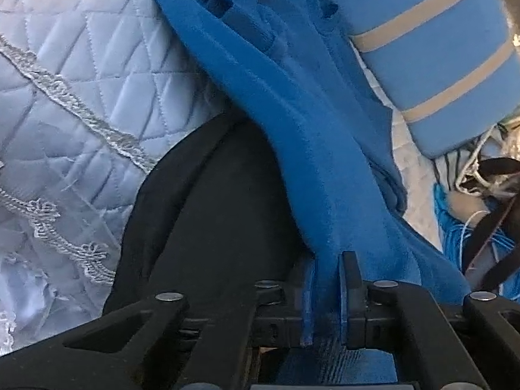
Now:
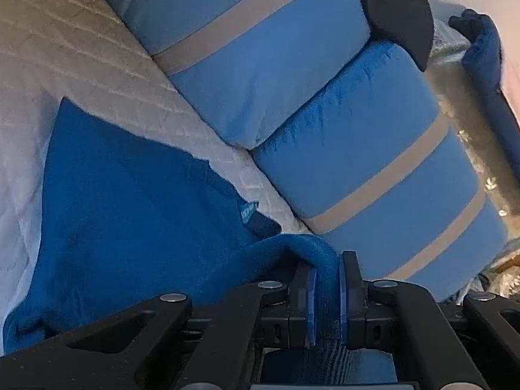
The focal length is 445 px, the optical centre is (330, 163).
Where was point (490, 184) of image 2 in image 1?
[517, 40]
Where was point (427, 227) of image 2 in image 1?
[461, 62]
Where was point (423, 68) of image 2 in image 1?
out of view
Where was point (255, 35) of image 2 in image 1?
out of view
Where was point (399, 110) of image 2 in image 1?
out of view
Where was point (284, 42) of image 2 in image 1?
out of view
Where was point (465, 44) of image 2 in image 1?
out of view
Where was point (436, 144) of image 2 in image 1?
out of view
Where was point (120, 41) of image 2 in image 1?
out of view
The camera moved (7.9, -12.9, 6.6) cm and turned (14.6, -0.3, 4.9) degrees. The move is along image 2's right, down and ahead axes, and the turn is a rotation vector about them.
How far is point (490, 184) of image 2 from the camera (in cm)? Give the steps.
In image 1: (517, 40)
Lens distortion: too large to triangulate
Depth ≈ 100.6 cm
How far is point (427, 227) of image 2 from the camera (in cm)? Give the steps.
In image 1: (461, 62)
Lens distortion: too large to triangulate
Depth ≈ 84.8 cm
